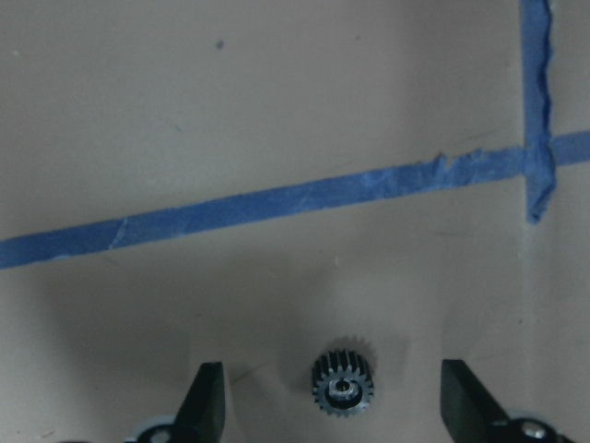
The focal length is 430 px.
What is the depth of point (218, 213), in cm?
14.2
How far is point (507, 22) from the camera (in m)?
0.126
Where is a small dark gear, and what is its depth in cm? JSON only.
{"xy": [341, 373], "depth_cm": 15.0}
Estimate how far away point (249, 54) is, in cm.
12.8
